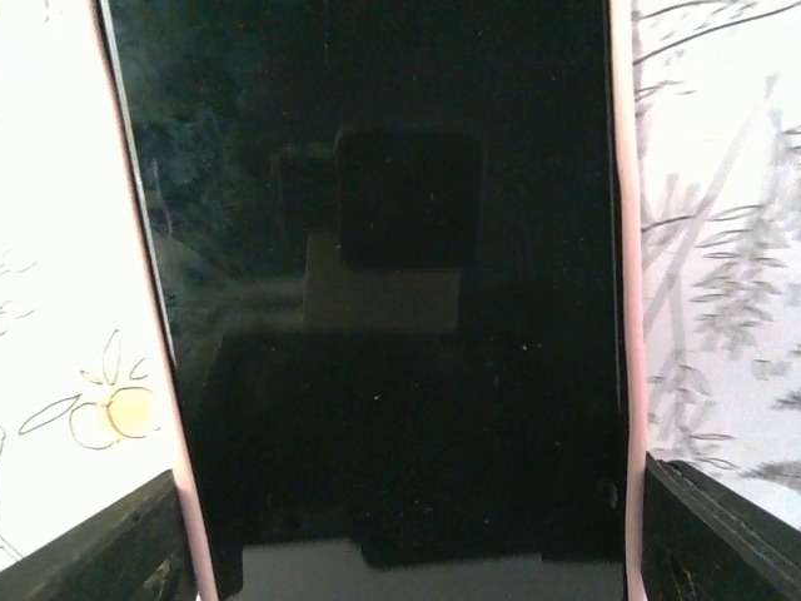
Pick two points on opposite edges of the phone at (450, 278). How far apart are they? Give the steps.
Physical size ≈ 7.1 cm
Edge pixels: (162, 300), (619, 266)
Size in pixels = √((619 - 162)² + (300 - 266)²) = 458 px
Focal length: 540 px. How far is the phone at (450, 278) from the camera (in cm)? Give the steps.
Depth = focal length · physical size / size in pixels = 540 · 7.1 / 458 = 8.4 cm
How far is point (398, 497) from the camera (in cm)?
8.6
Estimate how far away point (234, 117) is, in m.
0.076
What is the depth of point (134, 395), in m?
0.098
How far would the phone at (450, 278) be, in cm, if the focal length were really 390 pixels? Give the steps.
Depth = focal length · physical size / size in pixels = 390 · 7.1 / 458 = 6.0 cm
